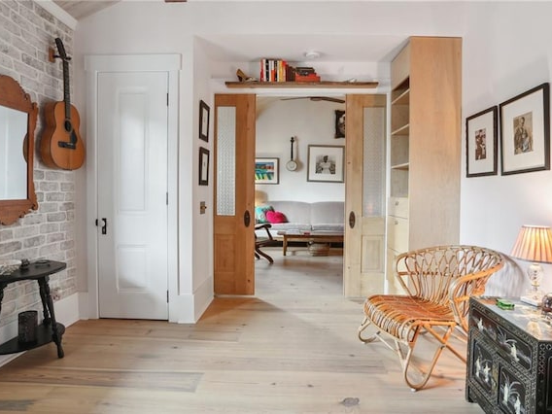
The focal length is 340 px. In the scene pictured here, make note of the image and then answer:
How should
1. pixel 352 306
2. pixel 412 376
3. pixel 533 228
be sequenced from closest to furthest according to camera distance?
pixel 533 228, pixel 412 376, pixel 352 306

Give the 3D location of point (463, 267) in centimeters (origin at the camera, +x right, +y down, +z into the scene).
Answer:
(150, 49, 271)

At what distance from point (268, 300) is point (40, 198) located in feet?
7.52

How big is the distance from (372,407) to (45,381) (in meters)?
1.98

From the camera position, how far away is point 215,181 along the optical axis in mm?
3845

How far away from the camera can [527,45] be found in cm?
216

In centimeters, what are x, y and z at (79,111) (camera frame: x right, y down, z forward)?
(-175, -85, 308)

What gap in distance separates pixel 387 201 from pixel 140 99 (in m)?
2.67

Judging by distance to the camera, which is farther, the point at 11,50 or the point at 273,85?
the point at 273,85

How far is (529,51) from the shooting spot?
2141mm

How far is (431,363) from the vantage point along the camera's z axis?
221 centimetres

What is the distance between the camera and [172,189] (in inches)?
119

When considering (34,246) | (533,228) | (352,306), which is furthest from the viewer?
(352,306)

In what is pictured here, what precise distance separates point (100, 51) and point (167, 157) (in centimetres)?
112

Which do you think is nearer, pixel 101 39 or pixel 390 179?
pixel 101 39

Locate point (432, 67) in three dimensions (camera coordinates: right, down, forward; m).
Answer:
(1.38, -1.22, 2.97)

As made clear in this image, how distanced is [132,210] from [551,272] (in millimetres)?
3114

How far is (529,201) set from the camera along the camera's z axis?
2.14m

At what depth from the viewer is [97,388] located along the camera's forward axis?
2.08 metres

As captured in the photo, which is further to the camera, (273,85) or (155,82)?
(273,85)

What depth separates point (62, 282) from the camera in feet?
9.74

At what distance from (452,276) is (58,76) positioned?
3549mm

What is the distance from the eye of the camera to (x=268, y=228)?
6.49 meters
